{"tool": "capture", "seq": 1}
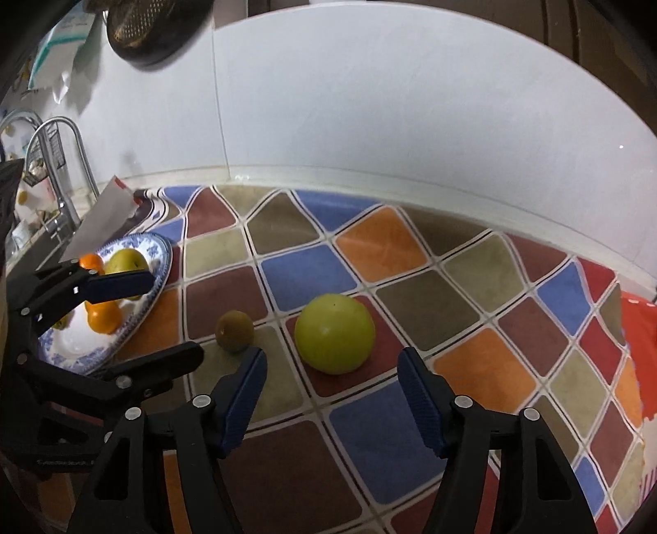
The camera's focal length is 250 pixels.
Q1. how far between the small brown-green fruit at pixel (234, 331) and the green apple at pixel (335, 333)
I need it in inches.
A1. Around 2.7 in

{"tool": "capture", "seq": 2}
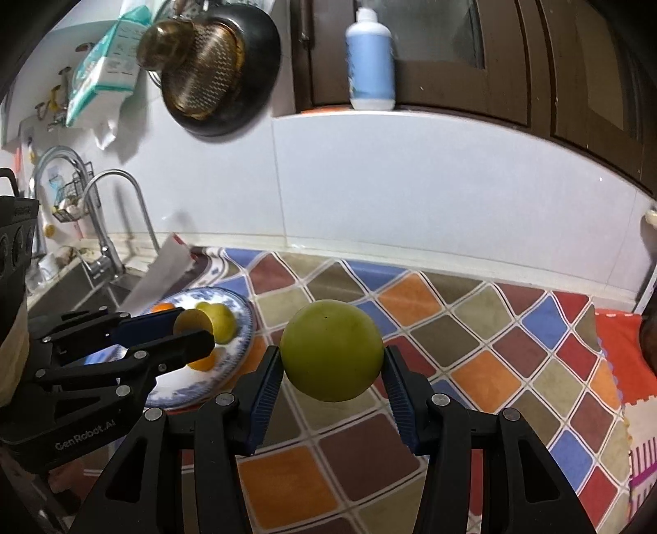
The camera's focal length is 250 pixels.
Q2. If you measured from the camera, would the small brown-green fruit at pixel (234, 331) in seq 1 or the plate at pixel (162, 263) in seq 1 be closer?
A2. The small brown-green fruit

